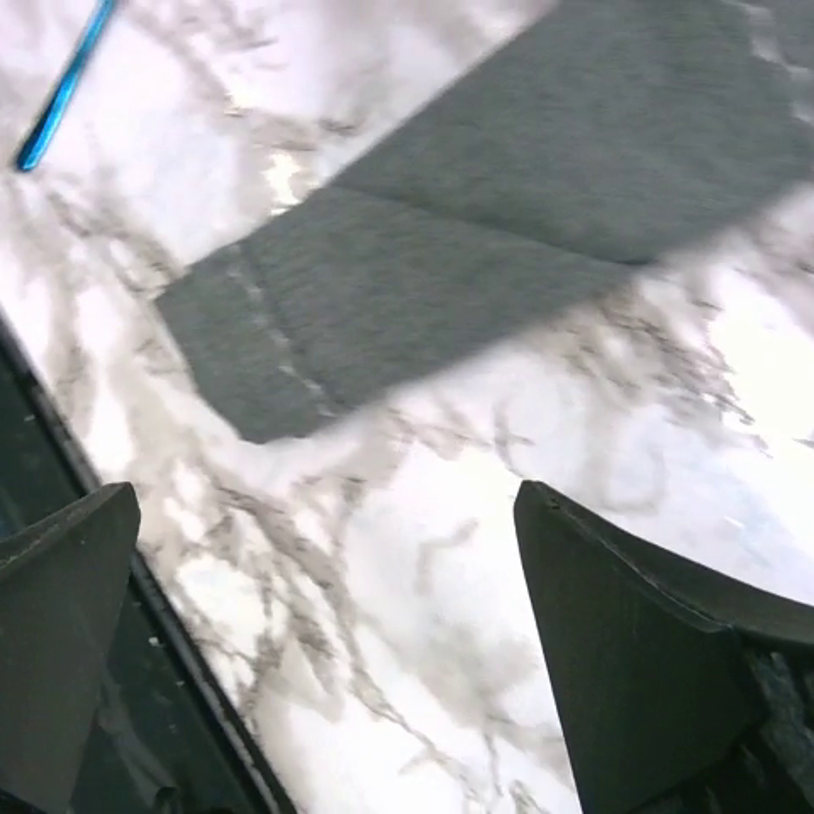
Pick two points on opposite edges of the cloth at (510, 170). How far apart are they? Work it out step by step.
Physical span ≈ 8.8 cm
Edges: (461, 80), (580, 299)
Apparent span = √((580 − 461)² + (299 − 80)²) = 249 px
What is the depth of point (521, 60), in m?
0.224
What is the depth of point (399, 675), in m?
0.303
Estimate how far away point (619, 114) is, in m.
0.211
